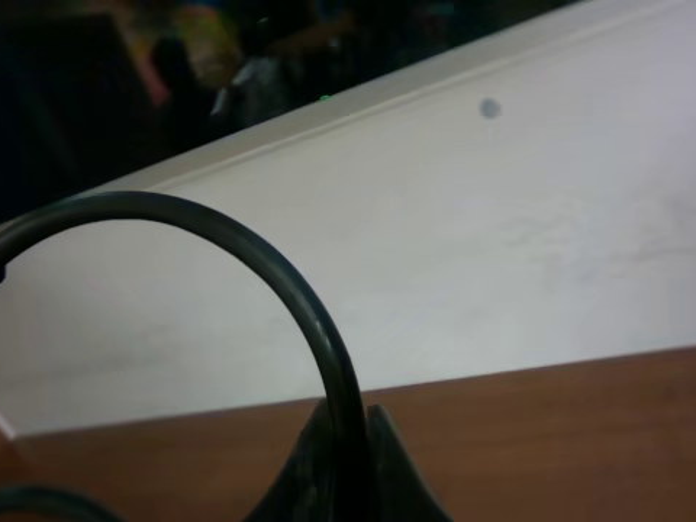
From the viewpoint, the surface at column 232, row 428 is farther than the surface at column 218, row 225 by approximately 628 mm.
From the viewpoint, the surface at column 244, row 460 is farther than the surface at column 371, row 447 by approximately 574 mm.
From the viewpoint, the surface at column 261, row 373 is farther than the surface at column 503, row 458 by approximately 211 mm.
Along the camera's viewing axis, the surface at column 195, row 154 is 598 mm out.
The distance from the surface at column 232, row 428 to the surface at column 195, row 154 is 410 mm.
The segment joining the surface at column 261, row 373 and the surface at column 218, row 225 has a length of 649 mm.
